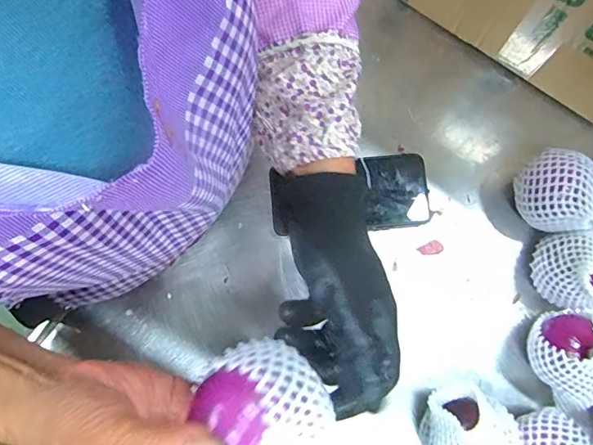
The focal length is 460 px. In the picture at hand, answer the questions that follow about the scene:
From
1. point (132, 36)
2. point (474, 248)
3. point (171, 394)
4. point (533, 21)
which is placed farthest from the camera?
point (474, 248)

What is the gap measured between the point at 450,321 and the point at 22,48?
0.428 meters

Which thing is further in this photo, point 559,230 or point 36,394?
point 559,230

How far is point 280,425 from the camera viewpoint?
10.17 inches

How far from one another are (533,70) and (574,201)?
0.164 metres

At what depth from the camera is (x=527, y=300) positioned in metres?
0.471

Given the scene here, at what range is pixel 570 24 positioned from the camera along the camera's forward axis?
39.6 cm

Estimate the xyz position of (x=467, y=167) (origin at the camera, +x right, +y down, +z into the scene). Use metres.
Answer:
(0.194, -0.062, 0.505)

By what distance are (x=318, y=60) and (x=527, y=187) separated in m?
0.267

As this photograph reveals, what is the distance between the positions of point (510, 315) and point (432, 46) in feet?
1.049

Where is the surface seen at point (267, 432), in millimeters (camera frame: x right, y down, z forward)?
(-15, 115, 252)

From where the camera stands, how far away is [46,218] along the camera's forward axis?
0.214m

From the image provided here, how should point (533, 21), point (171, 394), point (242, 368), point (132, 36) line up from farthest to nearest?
point (533, 21) → point (171, 394) → point (242, 368) → point (132, 36)

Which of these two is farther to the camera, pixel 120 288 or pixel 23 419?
pixel 120 288

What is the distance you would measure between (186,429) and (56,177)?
0.468 feet

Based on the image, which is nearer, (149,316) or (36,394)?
(36,394)

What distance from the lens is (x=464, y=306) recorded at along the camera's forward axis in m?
0.469

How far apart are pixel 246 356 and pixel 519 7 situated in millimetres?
399

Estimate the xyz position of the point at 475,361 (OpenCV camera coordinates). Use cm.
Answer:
(18.5, 14.3, 46.0)

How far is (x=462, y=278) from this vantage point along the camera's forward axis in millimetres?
475

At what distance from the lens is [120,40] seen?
18.7 cm

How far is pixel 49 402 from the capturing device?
0.275m

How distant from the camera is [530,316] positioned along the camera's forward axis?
466mm
